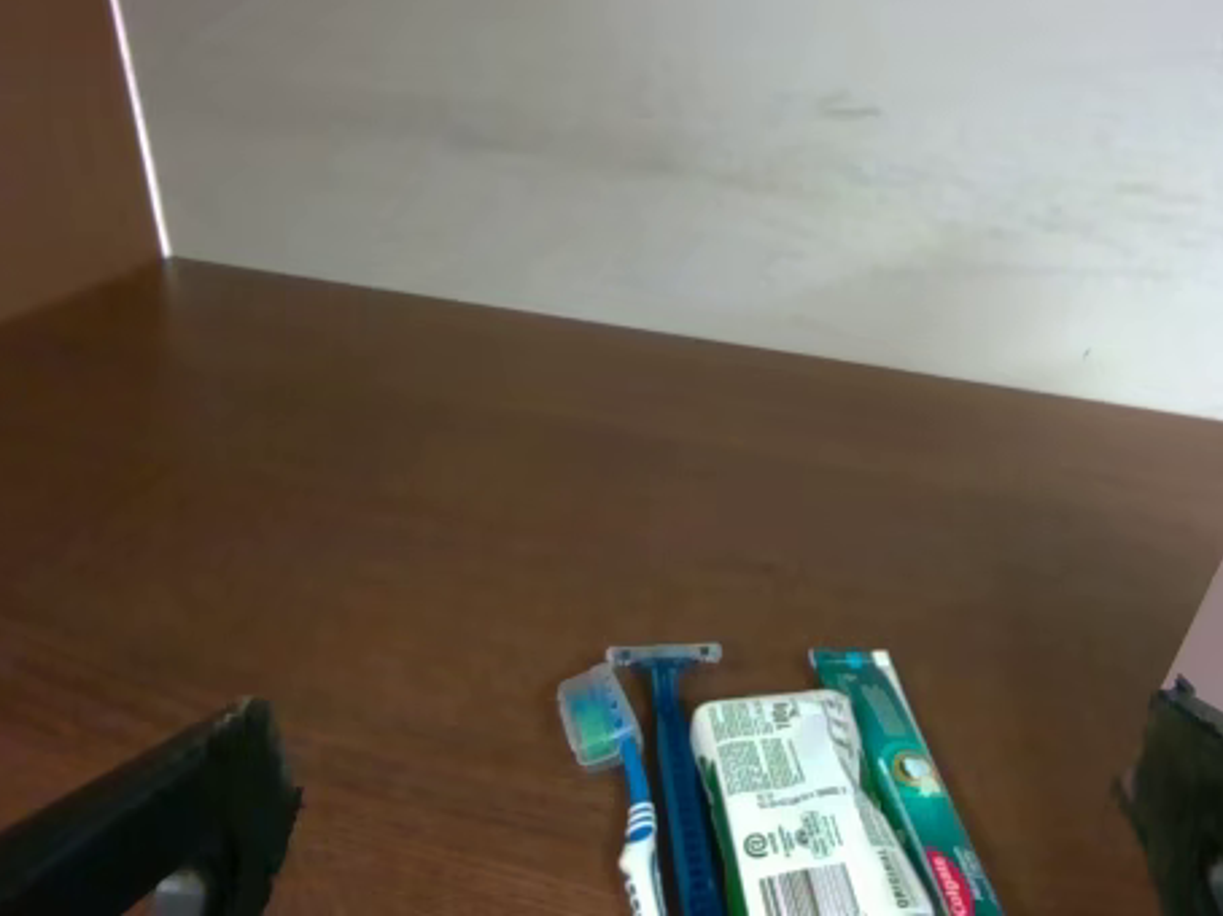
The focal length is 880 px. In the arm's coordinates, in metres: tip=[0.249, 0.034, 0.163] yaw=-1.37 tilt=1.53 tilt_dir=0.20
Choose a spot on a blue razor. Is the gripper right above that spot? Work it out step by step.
Blue razor: at (658, 661)
Going straight down, the gripper lands: below the image
Gap right in the image ~ -0.007 m
Gap up in the image ~ 0.193 m
Image right, in the arm's axes = (cos(yaw), sin(yaw)) = (cos(-1.37), sin(-1.37)) = (0.199, -0.980)
Image up, in the arm's axes = (-sin(yaw), cos(yaw)) = (0.980, 0.199)
Move = gap right * image right + gap up * image up = -0.007 * (0.199, -0.980) + 0.193 * (0.980, 0.199) = (0.188, 0.045) m
Goal = tip + move = (0.249, 0.034) + (0.188, 0.045) = (0.437, 0.079) m
Length of the move = sqrt(0.188**2 + 0.045**2) = 0.193 m
Lined up (within 0.02 m)? 0.193 >= 0.02, so no
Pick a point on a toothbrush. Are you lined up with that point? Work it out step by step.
Toothbrush: at (599, 723)
Going straight down, the gripper lands: below the image
Gap right in the image ~ -0.025 m
Gap up in the image ~ 0.157 m
Image right, in the arm's axes = (cos(yaw), sin(yaw)) = (cos(-1.37), sin(-1.37)) = (0.199, -0.980)
Image up, in the arm's axes = (-sin(yaw), cos(yaw)) = (0.980, 0.199)
Move = gap right * image right + gap up * image up = -0.025 * (0.199, -0.980) + 0.157 * (0.980, 0.199) = (0.149, 0.056) m
Goal = tip + move = (0.249, 0.034) + (0.149, 0.056) = (0.398, 0.090) m
Length of the move = sqrt(0.149**2 + 0.056**2) = 0.159 m
Lined up (within 0.02 m)? 0.159 >= 0.02, so no
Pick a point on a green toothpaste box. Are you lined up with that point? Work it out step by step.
Green toothpaste box: at (906, 785)
Going straight down, the gripper lands: below the image
Gap right in the image ~ 0.080 m
Gap up in the image ~ 0.133 m
Image right, in the arm's axes = (cos(yaw), sin(yaw)) = (cos(-1.37), sin(-1.37)) = (0.199, -0.980)
Image up, in the arm's axes = (-sin(yaw), cos(yaw)) = (0.980, 0.199)
Move = gap right * image right + gap up * image up = 0.080 * (0.199, -0.980) + 0.133 * (0.980, 0.199) = (0.146, -0.052) m
Goal = tip + move = (0.249, 0.034) + (0.146, -0.052) = (0.395, -0.018) m
Length of the move = sqrt(0.146**2 + (-0.052)**2) = 0.155 m
Lined up (within 0.02 m)? 0.155 >= 0.02, so no
